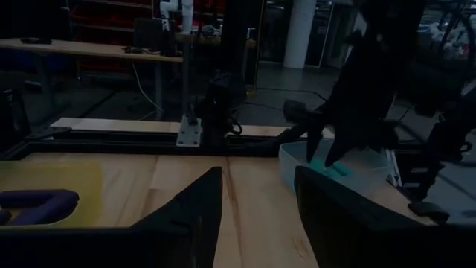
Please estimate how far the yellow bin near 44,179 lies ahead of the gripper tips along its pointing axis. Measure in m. Approximately 0.199 metres.
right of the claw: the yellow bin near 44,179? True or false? false
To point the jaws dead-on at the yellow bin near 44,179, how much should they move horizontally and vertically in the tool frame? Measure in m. 0.287 metres left and 0.117 metres down.
